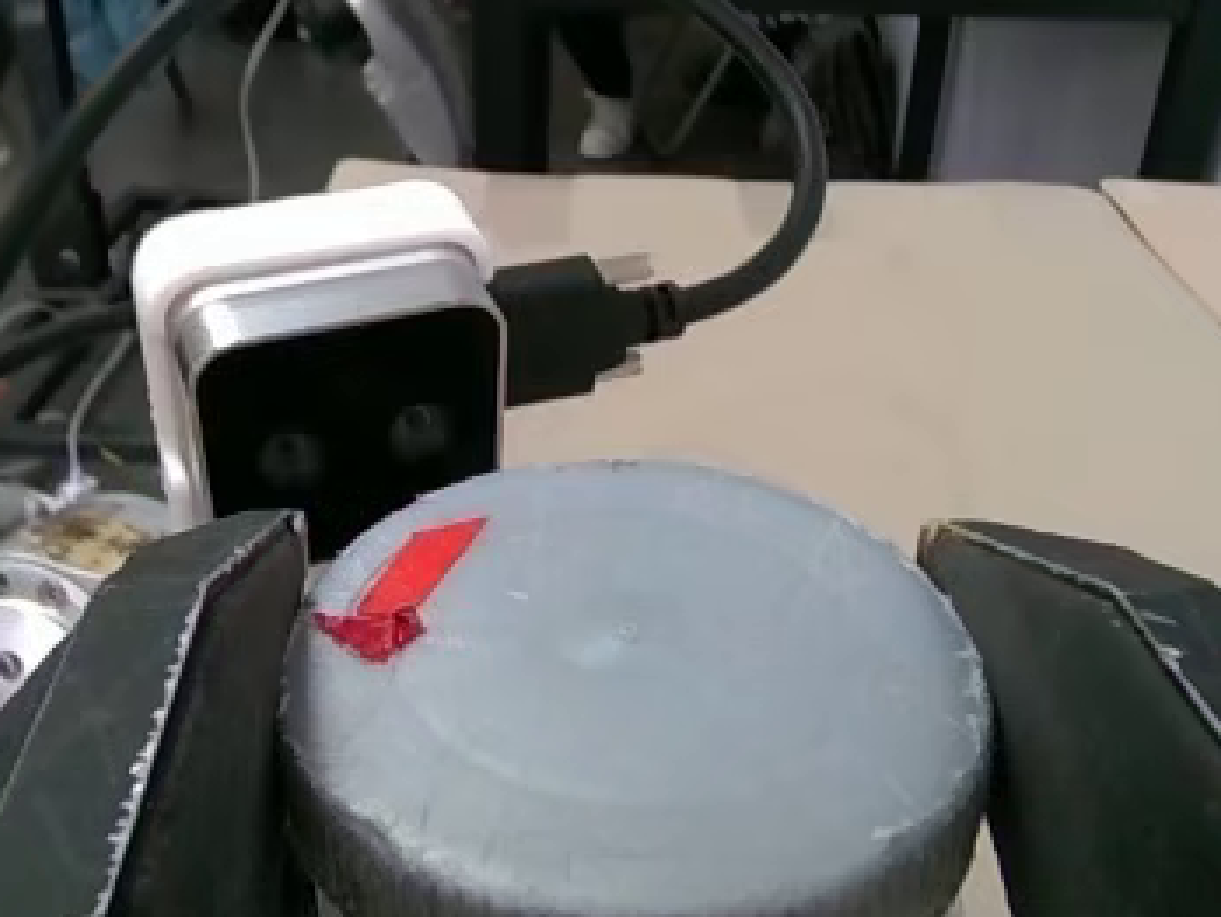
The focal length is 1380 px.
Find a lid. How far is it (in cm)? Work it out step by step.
Position in the image: (641, 740)
Endpoints: (285, 749), (988, 749)
Apparent span = 988 − 285 = 703 px
True span ≈ 4.4 cm
Depth = focal length × true span / apparent span = 1380 × 4.4 / 703 = 8.6 cm
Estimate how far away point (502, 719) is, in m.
0.09
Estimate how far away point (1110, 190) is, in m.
0.73
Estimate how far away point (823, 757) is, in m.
0.08
